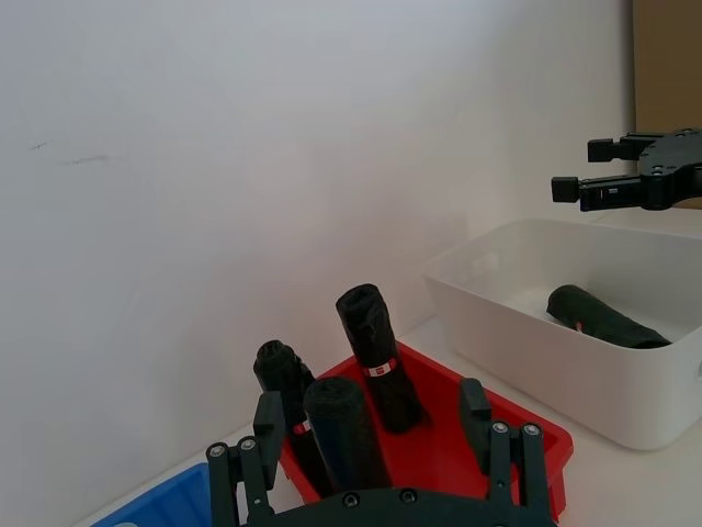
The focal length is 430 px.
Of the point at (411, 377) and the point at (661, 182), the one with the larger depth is the point at (411, 377).
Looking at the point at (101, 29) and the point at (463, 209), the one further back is the point at (463, 209).
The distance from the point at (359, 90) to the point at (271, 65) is 4 inches.
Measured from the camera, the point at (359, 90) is 21 inches away.
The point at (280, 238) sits 20 inches from the camera.
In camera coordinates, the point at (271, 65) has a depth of 19 inches.
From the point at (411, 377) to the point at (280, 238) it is 9 inches.
